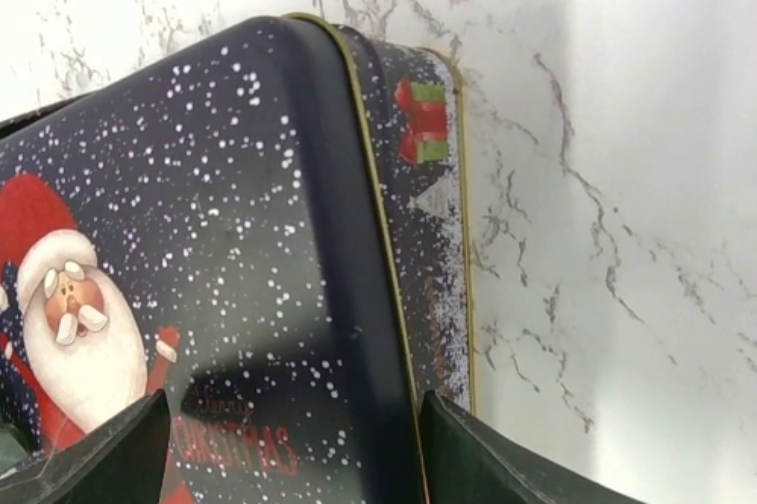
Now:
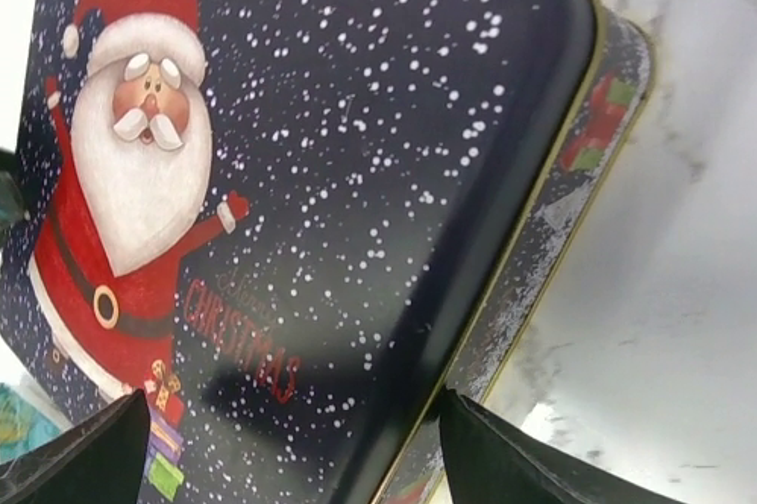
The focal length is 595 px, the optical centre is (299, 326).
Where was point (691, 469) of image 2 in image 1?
out of view
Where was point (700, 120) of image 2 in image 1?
[587, 387]
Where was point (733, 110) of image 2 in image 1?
[611, 385]
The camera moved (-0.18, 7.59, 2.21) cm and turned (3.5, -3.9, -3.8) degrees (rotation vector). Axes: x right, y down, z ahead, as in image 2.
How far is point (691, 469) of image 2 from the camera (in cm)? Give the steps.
In image 1: out of view, so can't triangulate
Depth by eye ≈ 13.9 cm
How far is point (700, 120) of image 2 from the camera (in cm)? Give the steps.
In image 1: (587, 387)
Lens distortion: small
With the camera's turn undone = (587, 387) rotated by (-3.5, 3.9, 3.8) degrees = (636, 448)
Parallax in y = 448 - 120 = 328 px
Pixels from centre = 448 - 326 = 122 px
Depth = (focal length · move down - pixels from centre · move ahead) / parallax = (595 · 7.59 - 122 · 2.21) / 328 = (4516.05 - 269.62) / 328 = 4246.43 / 328 = 12.9 cm
